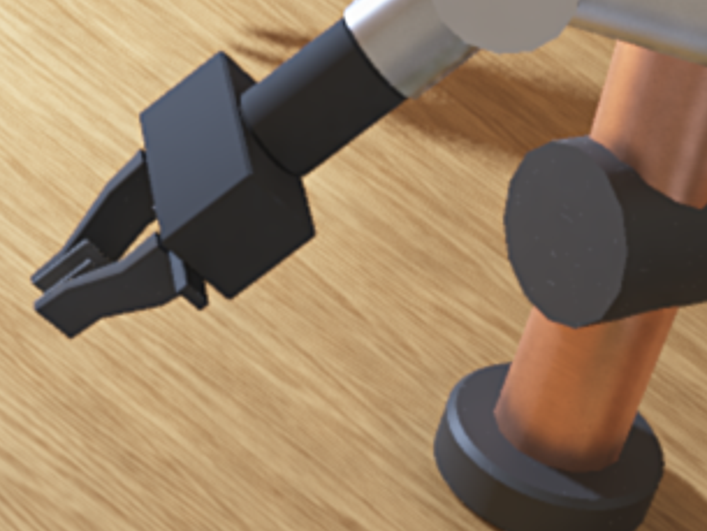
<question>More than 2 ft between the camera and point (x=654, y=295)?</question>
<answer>Yes.</answer>
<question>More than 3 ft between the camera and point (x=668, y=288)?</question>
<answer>Yes.</answer>
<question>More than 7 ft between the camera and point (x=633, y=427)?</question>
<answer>No.</answer>
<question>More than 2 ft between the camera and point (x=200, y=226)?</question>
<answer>Yes.</answer>
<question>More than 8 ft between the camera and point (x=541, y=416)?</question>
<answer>No.</answer>
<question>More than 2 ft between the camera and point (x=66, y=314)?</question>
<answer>Yes.</answer>
